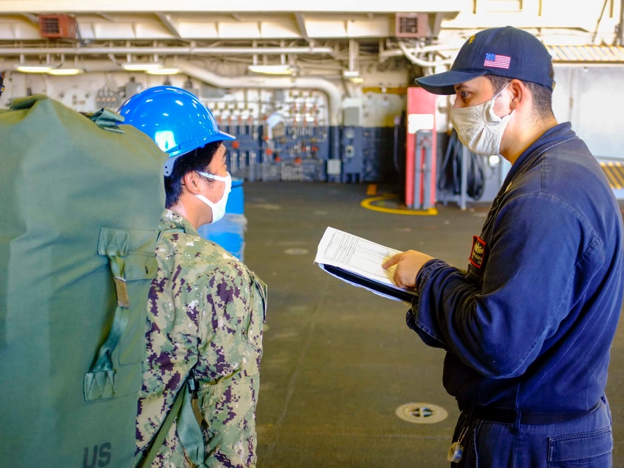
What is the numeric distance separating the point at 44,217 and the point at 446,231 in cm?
862

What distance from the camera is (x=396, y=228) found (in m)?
9.53

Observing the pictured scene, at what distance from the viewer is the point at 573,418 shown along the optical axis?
157cm

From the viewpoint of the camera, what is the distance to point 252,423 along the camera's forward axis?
164 cm

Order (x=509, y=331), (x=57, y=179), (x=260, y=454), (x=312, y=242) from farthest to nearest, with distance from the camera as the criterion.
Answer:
(x=312, y=242) > (x=260, y=454) > (x=509, y=331) > (x=57, y=179)

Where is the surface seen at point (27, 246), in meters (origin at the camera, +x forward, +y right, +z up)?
(1.15, -0.53, -0.02)

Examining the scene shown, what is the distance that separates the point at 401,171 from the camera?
43.4 ft

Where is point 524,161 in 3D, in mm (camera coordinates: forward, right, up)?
(1651, 571, 195)

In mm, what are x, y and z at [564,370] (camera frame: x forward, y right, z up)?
(1540, 635, -342)

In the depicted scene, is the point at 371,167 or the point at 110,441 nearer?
the point at 110,441

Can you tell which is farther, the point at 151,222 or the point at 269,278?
the point at 269,278

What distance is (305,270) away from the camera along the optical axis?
732 centimetres

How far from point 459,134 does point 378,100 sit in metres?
14.3

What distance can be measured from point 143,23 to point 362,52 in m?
5.47

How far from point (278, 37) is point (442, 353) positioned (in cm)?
860

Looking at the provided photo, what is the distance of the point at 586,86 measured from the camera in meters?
12.0

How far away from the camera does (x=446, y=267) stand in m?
1.67

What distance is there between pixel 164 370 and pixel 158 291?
8.3 inches

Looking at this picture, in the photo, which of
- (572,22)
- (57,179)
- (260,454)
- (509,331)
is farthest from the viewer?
(572,22)

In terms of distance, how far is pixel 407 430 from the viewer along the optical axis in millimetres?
3643

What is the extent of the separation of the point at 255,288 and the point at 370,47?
1395 cm

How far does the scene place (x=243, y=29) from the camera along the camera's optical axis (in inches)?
469

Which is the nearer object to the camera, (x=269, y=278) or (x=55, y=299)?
(x=55, y=299)
